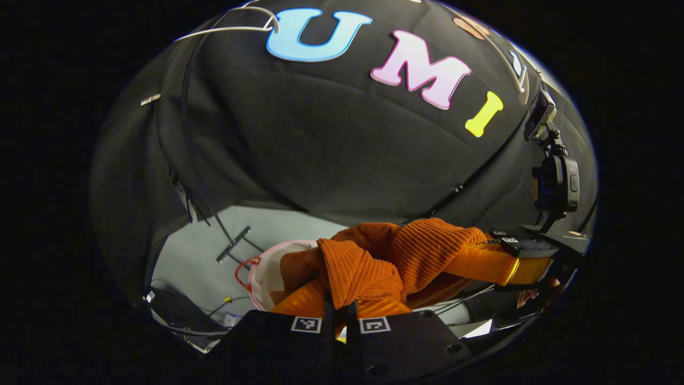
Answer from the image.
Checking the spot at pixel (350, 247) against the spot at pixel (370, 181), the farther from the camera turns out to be the spot at pixel (370, 181).
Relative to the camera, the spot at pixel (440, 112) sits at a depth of 51.7 cm.
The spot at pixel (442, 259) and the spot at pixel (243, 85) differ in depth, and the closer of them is the spot at pixel (442, 259).
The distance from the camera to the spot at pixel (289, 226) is 103.9 cm.
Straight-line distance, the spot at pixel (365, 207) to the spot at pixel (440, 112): 65.5 cm.
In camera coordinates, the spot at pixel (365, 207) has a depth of 91.7 cm.
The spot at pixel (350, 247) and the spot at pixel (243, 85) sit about 67.5 cm from each other.
